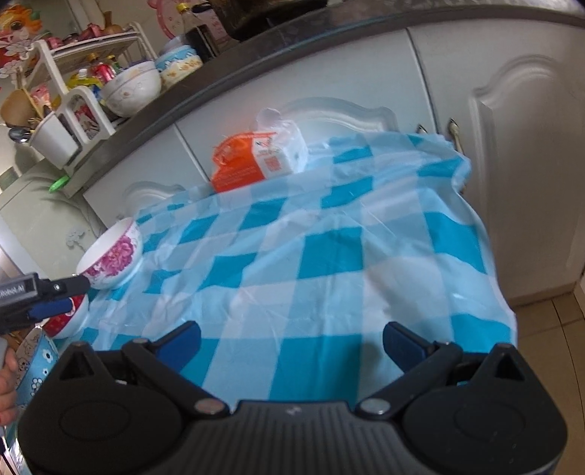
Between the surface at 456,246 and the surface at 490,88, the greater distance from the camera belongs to the surface at 490,88.
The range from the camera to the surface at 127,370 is 74 mm.
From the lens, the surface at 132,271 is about 368 mm away.
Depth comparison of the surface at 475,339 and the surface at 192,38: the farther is the surface at 192,38.
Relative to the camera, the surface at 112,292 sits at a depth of 362 mm.
